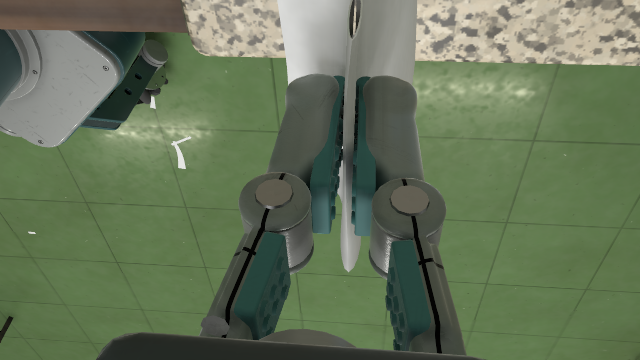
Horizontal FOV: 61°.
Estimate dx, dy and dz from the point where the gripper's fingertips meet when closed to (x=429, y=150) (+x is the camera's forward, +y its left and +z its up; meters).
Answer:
(1.321, -0.282, 0.067)

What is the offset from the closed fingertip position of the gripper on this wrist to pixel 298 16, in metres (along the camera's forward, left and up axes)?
(0.005, 0.011, 0.027)

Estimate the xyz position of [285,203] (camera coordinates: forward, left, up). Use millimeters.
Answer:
(94, 6, -4)

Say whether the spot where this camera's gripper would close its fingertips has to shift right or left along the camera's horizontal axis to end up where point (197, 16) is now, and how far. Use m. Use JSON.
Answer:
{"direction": "left", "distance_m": 0.087}

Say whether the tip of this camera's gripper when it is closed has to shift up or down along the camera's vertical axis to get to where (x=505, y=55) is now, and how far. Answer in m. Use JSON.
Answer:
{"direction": "up", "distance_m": 0.072}

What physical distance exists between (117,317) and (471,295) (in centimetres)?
142.4

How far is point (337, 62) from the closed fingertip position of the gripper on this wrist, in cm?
1.7

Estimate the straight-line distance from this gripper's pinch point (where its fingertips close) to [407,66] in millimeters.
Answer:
49

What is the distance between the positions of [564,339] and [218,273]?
1.318 metres

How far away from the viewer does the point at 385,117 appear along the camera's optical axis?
0.110 meters

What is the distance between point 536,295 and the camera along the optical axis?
187.4cm

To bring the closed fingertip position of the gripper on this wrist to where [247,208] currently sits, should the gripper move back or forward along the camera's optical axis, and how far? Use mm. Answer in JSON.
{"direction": "back", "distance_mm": 25}

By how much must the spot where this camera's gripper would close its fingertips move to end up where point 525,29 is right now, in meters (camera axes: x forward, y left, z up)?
(0.227, -0.124, 0.085)

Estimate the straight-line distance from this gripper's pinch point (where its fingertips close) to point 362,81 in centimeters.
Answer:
1.2

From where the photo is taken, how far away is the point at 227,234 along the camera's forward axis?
178.6 centimetres

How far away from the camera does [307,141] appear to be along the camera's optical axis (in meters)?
0.106

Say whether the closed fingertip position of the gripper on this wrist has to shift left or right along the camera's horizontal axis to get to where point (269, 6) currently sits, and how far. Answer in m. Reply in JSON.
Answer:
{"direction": "left", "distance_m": 0.039}

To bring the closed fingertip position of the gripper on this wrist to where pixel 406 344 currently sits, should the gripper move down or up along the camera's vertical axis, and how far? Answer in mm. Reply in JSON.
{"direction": "down", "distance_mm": 35}

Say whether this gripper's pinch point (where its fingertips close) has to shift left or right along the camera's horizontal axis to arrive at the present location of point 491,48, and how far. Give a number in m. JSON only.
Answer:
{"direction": "right", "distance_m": 0.106}

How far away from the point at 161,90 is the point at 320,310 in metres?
1.082
